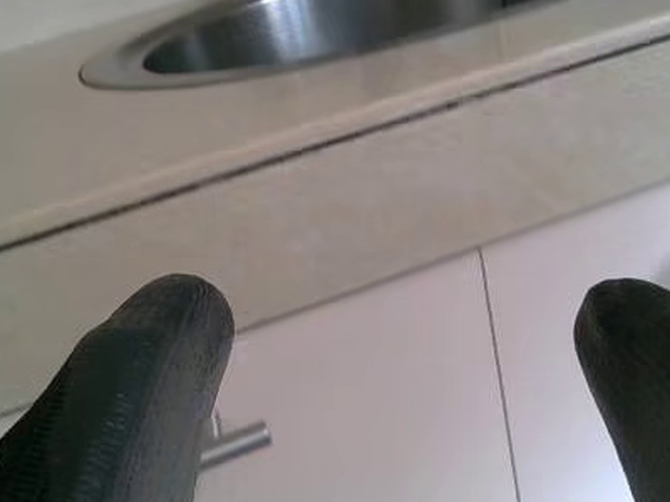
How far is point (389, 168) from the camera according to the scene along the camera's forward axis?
0.28 meters

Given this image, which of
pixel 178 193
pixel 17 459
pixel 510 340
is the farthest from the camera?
pixel 510 340

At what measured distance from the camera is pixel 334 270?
29.7cm

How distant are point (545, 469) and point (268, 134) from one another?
274mm

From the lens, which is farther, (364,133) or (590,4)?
(590,4)

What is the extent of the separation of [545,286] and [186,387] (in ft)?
0.94

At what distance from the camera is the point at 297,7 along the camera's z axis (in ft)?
2.29

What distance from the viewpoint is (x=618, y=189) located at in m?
0.32

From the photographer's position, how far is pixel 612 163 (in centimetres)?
31.0

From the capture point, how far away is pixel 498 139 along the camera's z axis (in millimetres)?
288

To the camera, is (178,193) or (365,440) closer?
(178,193)

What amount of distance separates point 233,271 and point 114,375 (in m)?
0.21

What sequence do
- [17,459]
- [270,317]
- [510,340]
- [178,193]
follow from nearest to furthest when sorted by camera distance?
[17,459]
[178,193]
[270,317]
[510,340]

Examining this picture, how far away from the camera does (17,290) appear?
0.864 feet

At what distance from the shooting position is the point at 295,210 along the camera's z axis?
27.8 cm

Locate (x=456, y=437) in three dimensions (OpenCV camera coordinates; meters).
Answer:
(0.067, 0.103, 0.376)

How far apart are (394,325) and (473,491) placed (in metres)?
0.14

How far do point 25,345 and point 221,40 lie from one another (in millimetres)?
455

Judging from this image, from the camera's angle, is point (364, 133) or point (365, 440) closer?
point (364, 133)

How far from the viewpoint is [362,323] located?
0.32 m

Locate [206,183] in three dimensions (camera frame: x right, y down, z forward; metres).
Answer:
(-0.050, -0.026, 0.266)

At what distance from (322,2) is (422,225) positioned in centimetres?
48.1

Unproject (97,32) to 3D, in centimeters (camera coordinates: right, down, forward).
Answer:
(-24.3, -22.5, 69.9)
